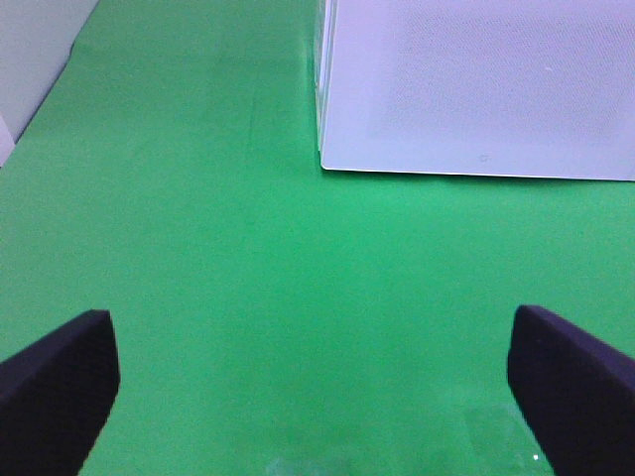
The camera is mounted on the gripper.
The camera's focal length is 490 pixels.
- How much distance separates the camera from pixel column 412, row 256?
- Depth: 18.8 inches.
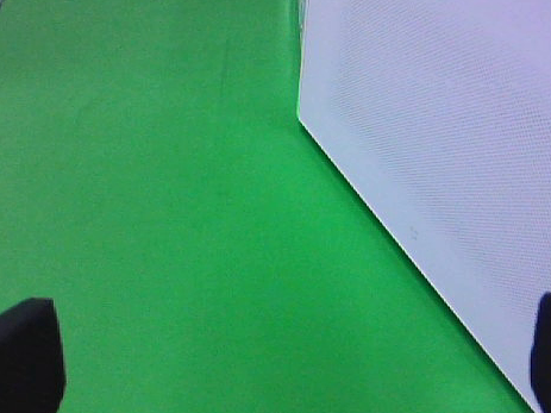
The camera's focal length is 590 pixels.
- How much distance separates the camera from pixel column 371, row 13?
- Depth: 15.1 inches.
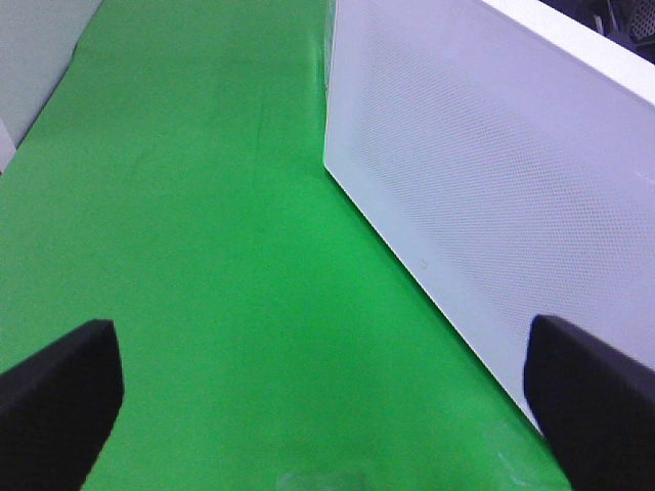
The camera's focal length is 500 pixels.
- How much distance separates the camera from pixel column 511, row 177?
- Depth: 12.1 inches.
